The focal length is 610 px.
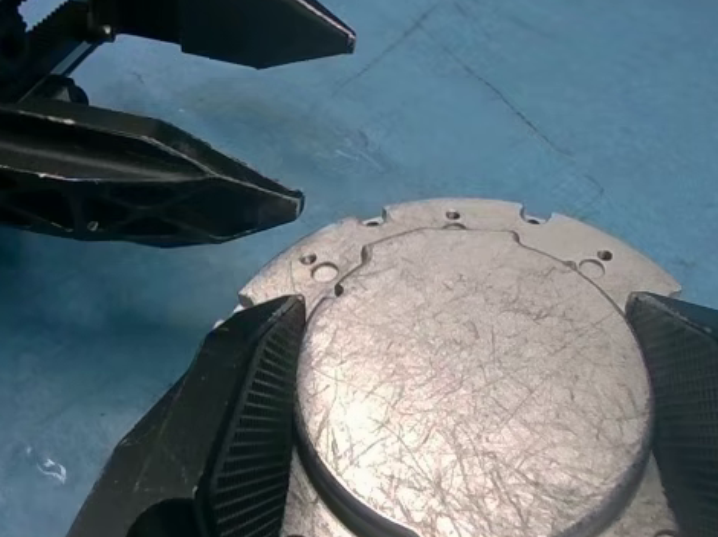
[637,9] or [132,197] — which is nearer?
[132,197]

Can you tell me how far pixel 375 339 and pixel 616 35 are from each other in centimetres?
19.4

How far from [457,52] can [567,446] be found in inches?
6.76

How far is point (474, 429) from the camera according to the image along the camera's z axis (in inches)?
3.42

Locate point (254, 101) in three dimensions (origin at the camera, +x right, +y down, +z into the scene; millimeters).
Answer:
(-35, -56, 201)

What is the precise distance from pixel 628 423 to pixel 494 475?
0.022 m

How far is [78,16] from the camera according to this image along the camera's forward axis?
0.159 meters

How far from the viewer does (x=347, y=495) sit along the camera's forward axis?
0.272 feet

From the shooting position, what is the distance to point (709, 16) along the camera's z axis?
0.791ft

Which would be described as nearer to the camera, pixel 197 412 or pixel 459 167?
pixel 197 412

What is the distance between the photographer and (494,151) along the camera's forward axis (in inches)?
7.31

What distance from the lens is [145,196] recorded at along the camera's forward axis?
11.1 cm

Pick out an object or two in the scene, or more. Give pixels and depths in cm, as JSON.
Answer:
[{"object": "lid", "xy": [472, 395], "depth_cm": 9.0}]

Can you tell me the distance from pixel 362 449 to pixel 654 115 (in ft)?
0.549

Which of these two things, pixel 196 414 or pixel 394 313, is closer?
pixel 196 414

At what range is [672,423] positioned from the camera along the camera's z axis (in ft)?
0.275

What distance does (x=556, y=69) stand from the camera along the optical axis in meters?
0.212

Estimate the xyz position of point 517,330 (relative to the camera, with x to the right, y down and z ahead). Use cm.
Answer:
(2.6, 1.0, 9.7)
